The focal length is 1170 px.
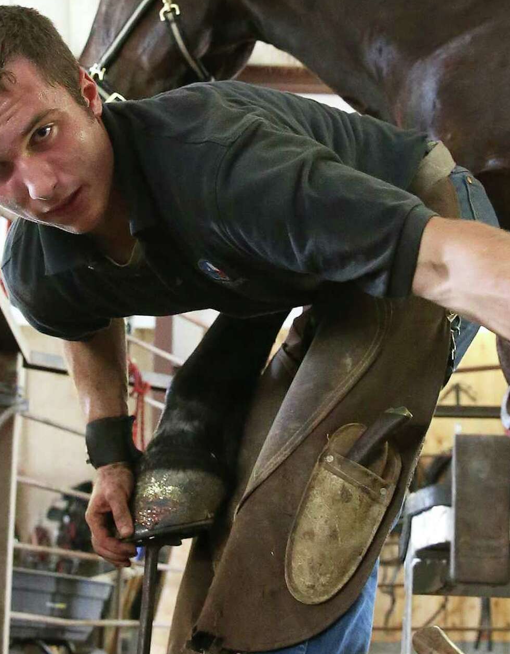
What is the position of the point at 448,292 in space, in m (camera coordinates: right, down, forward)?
(0.19, -0.03, 1.15)

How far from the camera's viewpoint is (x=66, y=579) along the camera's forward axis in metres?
5.41

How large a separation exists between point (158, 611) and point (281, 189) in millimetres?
6572

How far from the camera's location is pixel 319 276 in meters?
1.37

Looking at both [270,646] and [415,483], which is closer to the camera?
[270,646]

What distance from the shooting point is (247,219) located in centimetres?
135

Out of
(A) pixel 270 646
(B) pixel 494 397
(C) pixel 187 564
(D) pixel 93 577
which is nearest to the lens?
(A) pixel 270 646

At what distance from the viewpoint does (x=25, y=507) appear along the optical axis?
9881mm

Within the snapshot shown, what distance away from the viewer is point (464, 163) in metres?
1.91

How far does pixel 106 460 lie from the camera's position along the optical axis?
1.90m

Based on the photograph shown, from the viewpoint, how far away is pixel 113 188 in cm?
158

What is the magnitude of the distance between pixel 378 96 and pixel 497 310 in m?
1.33

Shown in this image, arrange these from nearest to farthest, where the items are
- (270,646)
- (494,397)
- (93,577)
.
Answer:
1. (270,646)
2. (93,577)
3. (494,397)

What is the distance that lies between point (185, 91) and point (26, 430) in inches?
336

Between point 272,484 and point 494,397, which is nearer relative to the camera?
point 272,484

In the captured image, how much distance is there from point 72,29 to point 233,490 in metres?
6.84

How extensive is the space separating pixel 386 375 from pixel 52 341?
373 inches

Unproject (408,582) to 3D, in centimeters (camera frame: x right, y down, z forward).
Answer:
(12, 20, 88)

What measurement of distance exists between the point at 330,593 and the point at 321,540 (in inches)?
2.7

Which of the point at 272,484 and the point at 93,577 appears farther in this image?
the point at 93,577

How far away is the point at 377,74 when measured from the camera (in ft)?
7.61

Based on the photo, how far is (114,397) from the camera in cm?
201

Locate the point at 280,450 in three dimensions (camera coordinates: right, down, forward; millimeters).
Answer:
(32, 158, 1498)
